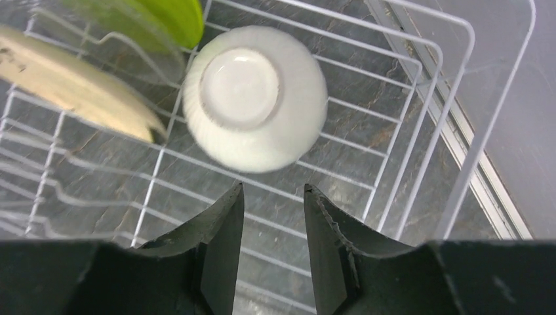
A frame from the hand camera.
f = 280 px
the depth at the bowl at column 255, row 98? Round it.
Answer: About 18 cm from the camera.
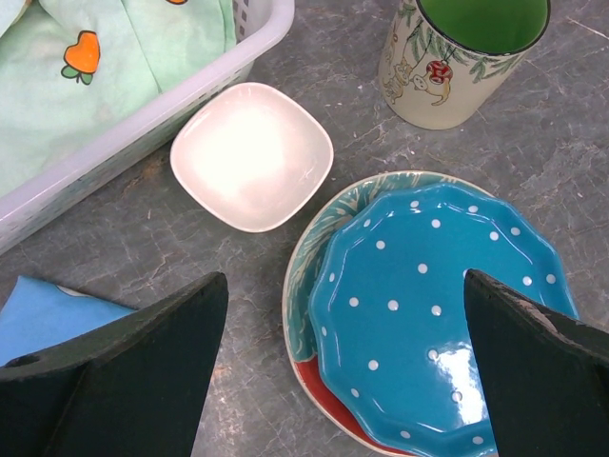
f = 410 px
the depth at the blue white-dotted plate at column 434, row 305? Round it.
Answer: About 30 cm from the camera.
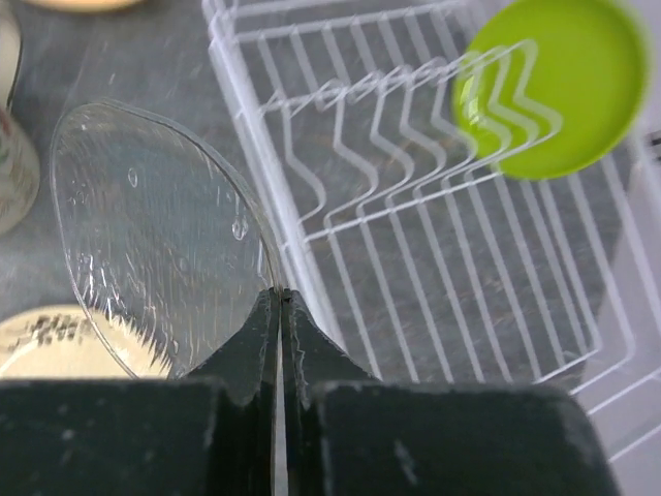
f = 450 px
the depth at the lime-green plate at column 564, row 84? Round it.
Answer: About 37 cm from the camera.
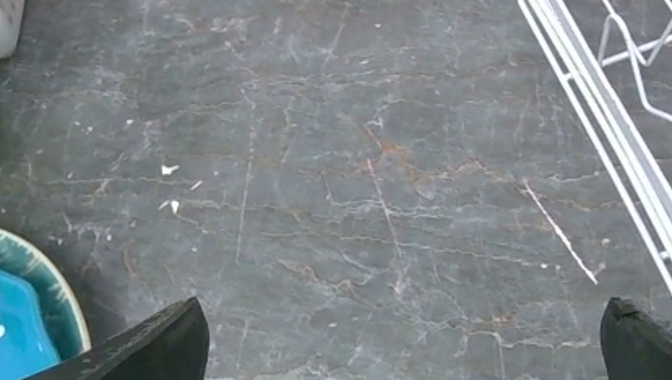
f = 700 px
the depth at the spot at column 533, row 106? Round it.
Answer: About 39 cm from the camera.
